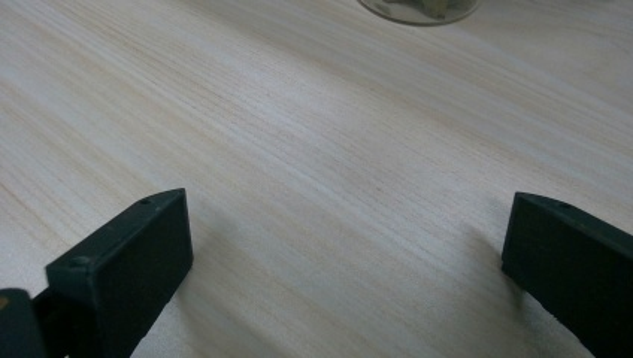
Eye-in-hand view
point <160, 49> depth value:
13.9 cm
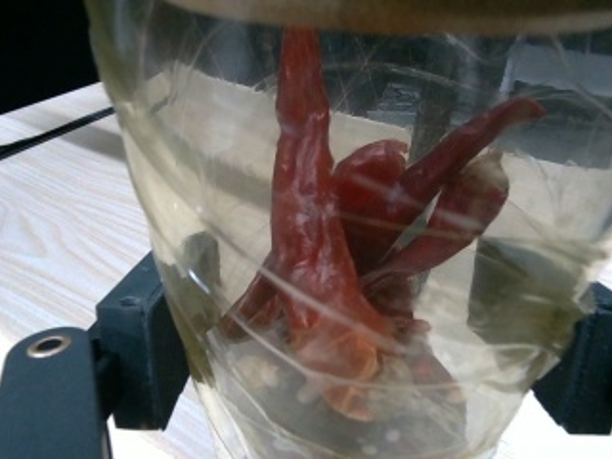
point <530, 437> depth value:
20.7 cm
